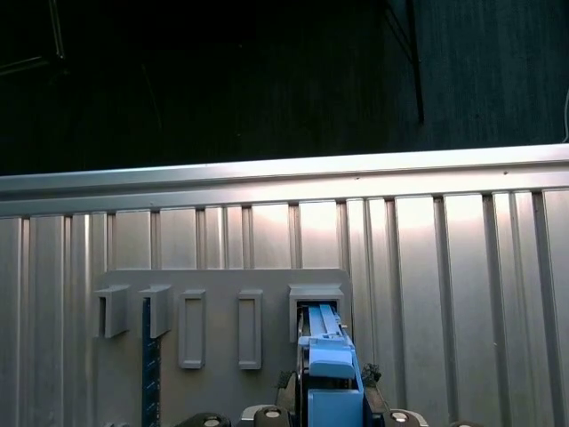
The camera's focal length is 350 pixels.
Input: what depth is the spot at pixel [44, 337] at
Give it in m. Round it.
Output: 0.29 m
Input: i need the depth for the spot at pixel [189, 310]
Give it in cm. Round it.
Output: 28 cm
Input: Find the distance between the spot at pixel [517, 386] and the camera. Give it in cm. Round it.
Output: 28 cm
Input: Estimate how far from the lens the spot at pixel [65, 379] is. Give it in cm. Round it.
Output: 29 cm
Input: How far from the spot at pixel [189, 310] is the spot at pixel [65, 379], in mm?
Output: 126 mm
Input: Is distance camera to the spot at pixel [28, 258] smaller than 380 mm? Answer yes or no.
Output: Yes
